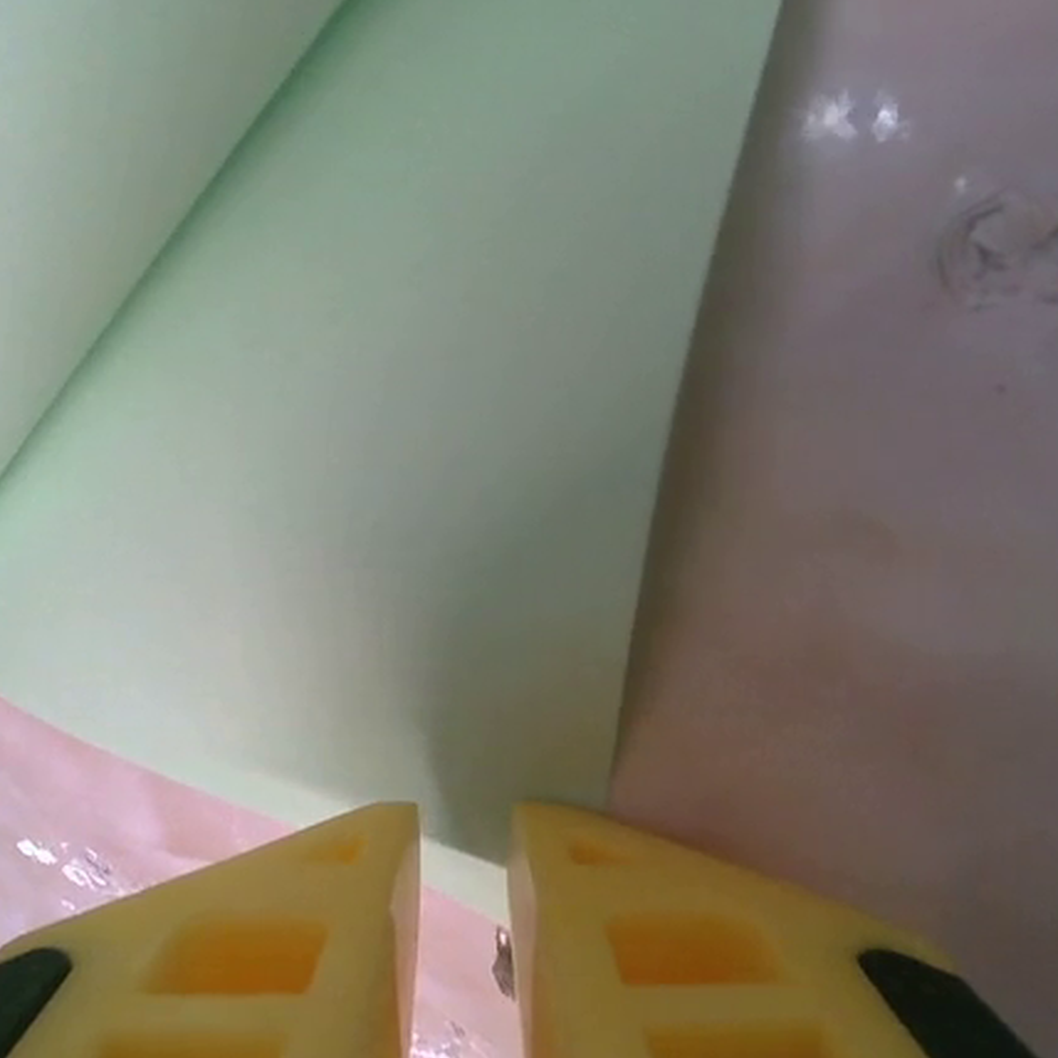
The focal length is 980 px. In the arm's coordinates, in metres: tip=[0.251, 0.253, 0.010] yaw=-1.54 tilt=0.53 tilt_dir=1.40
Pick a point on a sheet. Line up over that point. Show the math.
Sheet: pixel (364, 372)
Where the gripper would land: (470, 846)
Error right in the image ≈ -0.010 m
Error up in the image ≈ 0.045 m
Image right, in the arm's axes = (cos(yaw), sin(yaw)) = (cos(-1.54), sin(-1.54)) = (0.031, -1.000)
Image up, in the arm's axes = (-sin(yaw), cos(yaw)) = (1.000, 0.031)
Move = error right × image right + error up × image up = -0.010 × (0.031, -1.000) + 0.045 × (1.000, 0.031) = (0.045, 0.011) m
New position = tip + move = (0.251, 0.253) + (0.045, 0.011) = (0.296, 0.264) m
Length of the move = √(0.045² + 0.011²) = 0.046 m
Lined up before moving (within 0.02 m)? 0.046 ≥ 0.02, so no
